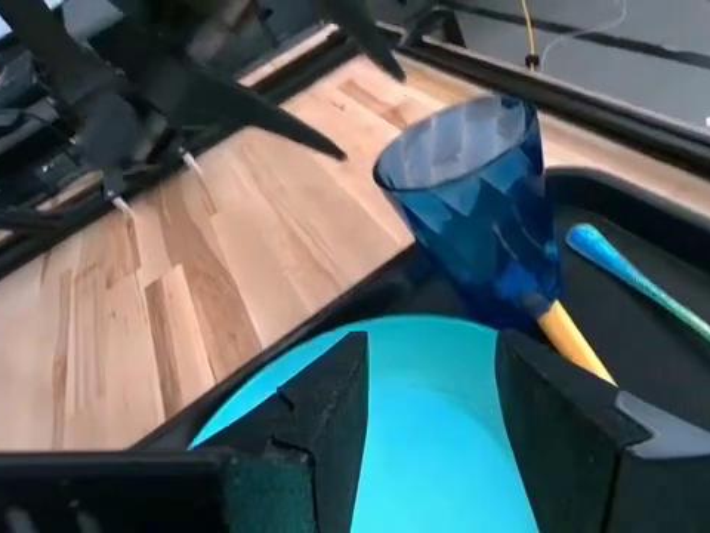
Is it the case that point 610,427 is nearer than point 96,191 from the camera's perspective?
Yes

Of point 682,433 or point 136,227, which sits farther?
point 136,227

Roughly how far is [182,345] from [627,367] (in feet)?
1.118

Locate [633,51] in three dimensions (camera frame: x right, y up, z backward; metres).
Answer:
(1.240, 0.959, -2.026)

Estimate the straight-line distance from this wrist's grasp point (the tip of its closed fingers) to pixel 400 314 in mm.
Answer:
235

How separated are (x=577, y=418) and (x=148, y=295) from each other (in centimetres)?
49.2

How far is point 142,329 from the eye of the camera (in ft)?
1.513

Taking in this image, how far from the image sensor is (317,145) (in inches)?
9.36

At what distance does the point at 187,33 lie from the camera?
216 mm

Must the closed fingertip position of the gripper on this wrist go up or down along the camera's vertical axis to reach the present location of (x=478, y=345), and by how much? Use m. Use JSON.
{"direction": "down", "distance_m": 0.026}

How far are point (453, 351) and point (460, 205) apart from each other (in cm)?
9.3

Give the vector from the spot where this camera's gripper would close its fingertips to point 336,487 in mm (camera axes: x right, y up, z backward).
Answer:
(-22, -14, 37)

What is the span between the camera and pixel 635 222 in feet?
0.982

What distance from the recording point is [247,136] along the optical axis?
66.0 cm

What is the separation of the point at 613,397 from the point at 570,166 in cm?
30.6

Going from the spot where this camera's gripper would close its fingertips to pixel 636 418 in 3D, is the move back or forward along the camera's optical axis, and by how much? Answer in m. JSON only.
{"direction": "back", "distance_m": 0.045}

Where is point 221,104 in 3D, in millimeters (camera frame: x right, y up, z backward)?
(-60, 73, -222)

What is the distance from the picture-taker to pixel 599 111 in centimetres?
38.3

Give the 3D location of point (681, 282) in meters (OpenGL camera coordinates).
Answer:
(0.193, -0.009, -0.267)

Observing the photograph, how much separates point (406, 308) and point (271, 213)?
221 millimetres

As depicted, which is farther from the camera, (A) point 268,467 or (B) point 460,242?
(B) point 460,242

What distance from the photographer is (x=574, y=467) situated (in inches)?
2.66

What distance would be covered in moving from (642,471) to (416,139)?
241mm

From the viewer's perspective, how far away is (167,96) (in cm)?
21.8

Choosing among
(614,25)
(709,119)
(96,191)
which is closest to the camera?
(96,191)

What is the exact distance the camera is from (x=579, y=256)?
30.8 cm

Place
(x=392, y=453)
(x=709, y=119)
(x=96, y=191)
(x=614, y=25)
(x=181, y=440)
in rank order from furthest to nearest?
(x=614, y=25) > (x=709, y=119) > (x=96, y=191) > (x=181, y=440) > (x=392, y=453)
